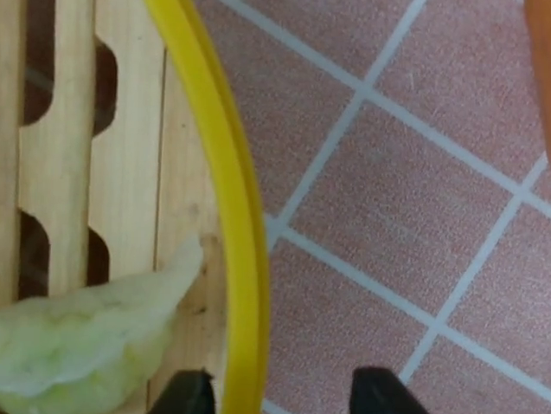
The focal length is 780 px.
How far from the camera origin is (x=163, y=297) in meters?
0.15

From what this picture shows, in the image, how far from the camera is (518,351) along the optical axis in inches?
7.94

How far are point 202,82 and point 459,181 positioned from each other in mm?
85

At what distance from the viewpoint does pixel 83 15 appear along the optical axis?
15.4 cm

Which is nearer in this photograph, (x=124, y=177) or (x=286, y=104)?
(x=124, y=177)

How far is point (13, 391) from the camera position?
14.1 cm

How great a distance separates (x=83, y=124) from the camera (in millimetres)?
156

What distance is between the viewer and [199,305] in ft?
0.53

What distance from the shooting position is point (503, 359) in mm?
201

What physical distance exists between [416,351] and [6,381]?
0.335 feet

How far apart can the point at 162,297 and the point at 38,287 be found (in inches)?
1.54

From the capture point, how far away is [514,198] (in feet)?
0.65

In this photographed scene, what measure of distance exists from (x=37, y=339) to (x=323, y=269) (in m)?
0.08

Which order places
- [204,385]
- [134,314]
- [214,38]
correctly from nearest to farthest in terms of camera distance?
[204,385], [134,314], [214,38]

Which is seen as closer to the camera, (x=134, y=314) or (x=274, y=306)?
(x=134, y=314)

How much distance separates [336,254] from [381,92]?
4.1cm

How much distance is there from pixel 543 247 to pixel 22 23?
13.4cm

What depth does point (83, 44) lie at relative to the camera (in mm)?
155

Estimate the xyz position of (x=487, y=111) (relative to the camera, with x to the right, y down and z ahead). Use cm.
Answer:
(5.2, -2.3, 19.4)

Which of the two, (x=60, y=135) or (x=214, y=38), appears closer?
(x=60, y=135)

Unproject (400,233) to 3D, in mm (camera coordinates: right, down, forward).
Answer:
(31, 7, 194)

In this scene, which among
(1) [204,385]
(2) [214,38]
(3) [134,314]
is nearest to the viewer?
(1) [204,385]

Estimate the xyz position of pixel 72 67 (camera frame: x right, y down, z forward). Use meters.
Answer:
(-0.040, -0.028, 0.155)
